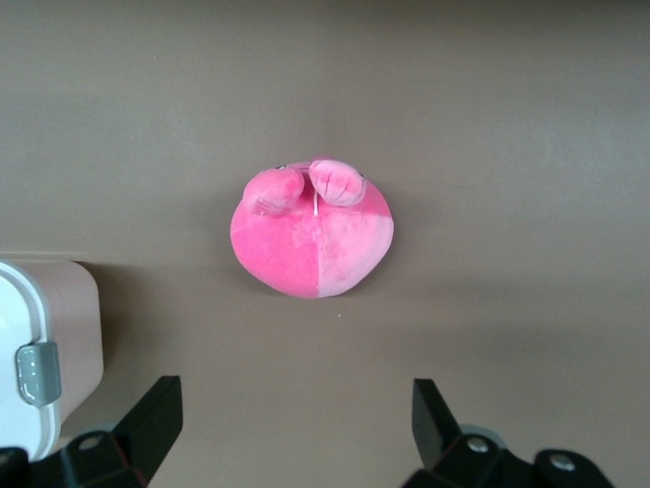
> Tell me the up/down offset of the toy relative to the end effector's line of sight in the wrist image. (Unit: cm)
up: 5.4 centimetres
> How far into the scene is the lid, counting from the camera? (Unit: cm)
39.7 centimetres
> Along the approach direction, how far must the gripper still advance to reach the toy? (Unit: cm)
23.5 centimetres
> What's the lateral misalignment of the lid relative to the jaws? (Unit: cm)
left: 28.9 centimetres
